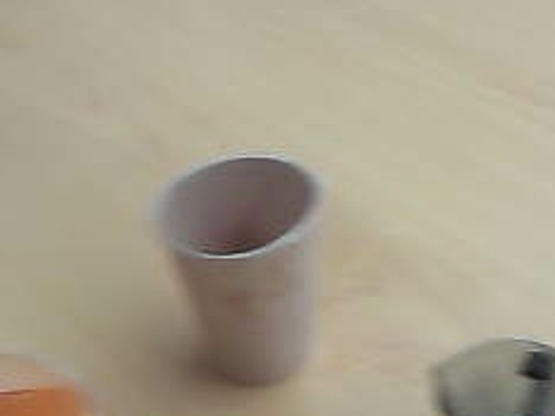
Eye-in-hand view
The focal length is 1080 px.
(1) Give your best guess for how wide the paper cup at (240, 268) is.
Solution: Maybe 2.4 in.
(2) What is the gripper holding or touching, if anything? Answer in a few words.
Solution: nothing that can be seen
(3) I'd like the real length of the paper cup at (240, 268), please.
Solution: Approximately 4.2 in.
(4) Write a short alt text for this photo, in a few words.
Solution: Blurry view of an empty-looking cup on a pale wooden surface
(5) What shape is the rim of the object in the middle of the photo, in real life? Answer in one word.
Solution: round
